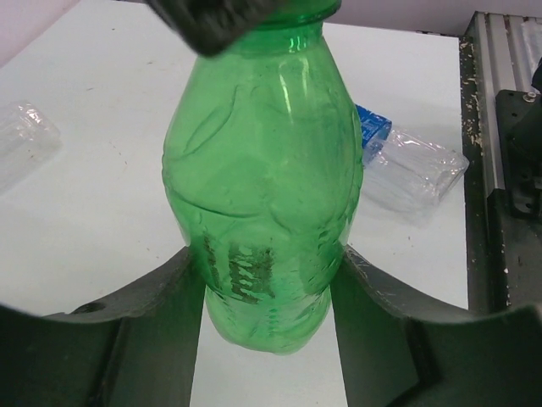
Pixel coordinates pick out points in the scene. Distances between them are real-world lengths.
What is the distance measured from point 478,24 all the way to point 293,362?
0.605 metres

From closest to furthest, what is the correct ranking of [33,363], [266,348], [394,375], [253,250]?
[33,363]
[394,375]
[253,250]
[266,348]

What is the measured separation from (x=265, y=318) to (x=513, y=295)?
288 mm

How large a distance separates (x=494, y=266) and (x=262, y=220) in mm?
326

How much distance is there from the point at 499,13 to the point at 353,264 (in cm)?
65.4

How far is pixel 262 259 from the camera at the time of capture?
0.315ft

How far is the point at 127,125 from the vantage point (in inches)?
17.45

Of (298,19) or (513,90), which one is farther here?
(513,90)

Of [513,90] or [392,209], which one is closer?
[392,209]

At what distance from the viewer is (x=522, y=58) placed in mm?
495

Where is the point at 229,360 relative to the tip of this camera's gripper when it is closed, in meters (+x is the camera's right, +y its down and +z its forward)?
(-0.036, 0.114, 0.131)

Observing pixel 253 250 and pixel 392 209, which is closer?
pixel 253 250

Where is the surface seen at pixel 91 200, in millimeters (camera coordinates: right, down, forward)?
(-210, -6, 378)

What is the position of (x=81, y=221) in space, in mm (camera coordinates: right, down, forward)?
(-212, 17, 363)

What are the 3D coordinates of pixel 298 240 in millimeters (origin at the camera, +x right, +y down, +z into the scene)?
(7, 10, 94)

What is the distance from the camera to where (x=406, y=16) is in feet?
1.912

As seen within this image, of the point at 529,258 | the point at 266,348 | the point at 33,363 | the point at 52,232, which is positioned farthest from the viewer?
the point at 52,232

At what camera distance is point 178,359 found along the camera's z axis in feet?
0.326

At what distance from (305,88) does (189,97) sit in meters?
0.029

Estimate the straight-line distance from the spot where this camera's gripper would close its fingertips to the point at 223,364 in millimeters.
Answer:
179

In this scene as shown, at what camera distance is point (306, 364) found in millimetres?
277

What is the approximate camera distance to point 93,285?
0.322 m

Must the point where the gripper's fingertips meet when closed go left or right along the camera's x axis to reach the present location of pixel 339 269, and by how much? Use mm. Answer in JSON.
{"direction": "right", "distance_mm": 26}

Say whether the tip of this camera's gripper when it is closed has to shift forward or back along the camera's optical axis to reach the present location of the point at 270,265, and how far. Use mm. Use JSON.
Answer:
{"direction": "back", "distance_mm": 51}

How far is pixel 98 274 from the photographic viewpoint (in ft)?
1.077

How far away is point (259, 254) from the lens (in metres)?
0.095

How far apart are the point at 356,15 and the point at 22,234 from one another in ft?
2.035
